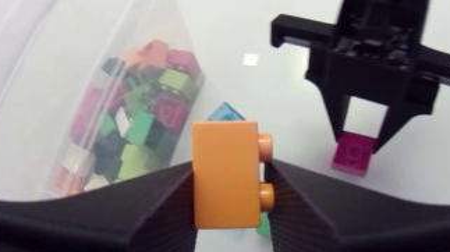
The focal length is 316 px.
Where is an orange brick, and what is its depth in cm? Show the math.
Location: (226, 175)
Endpoints: (230, 121), (234, 228)
Span in pixels = sqrt((234 - 230)^2 + (228 - 121)^2) = 107 px
True span ≈ 3.3 cm
Depth = focal length * true span / span in pixels = 316 * 3.3 / 107 = 9.7 cm
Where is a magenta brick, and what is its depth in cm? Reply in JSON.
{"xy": [354, 150], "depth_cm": 24.7}
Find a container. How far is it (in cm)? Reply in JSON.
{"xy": [45, 51], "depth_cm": 31.4}
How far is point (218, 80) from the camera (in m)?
0.371
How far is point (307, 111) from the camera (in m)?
0.322
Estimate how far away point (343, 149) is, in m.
0.251
